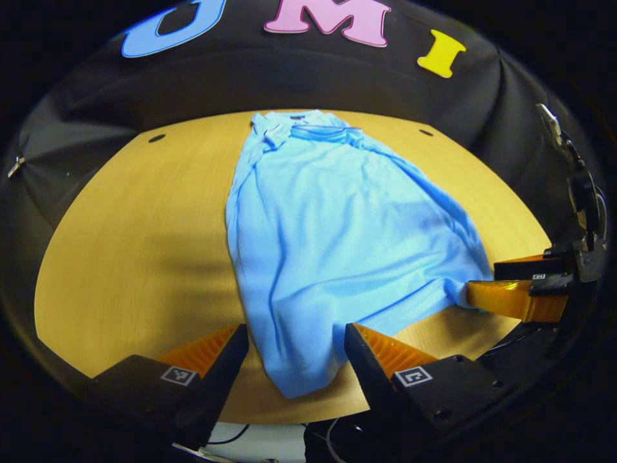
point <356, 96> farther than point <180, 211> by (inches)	11.7
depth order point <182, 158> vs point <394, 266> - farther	point <182, 158>
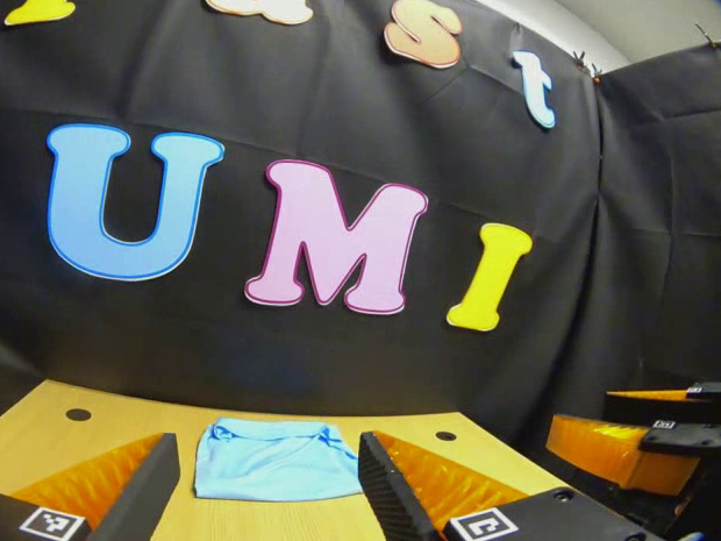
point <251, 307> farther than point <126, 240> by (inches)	5.0
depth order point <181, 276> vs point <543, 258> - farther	point <543, 258>
